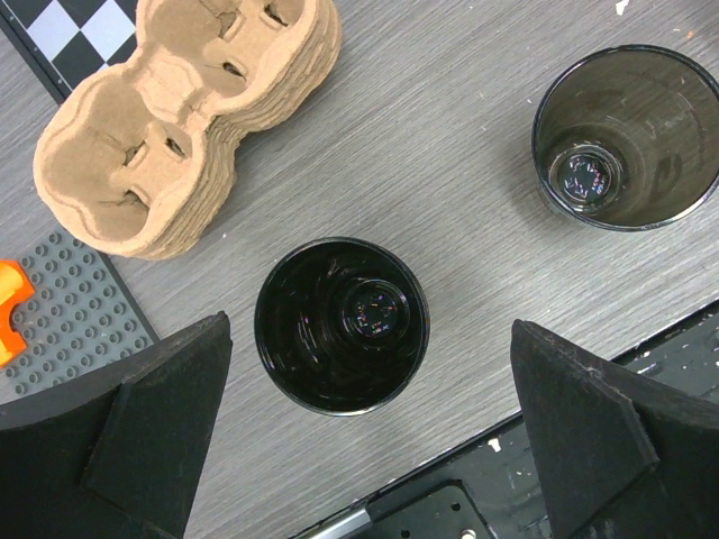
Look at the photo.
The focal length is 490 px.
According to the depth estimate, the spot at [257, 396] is 36.2 cm from the camera.
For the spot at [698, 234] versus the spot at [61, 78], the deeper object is the spot at [61, 78].
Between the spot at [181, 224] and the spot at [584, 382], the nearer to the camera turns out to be the spot at [584, 382].
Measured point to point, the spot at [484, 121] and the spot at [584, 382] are 26.6 cm apart.
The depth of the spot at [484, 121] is 32.9 cm.
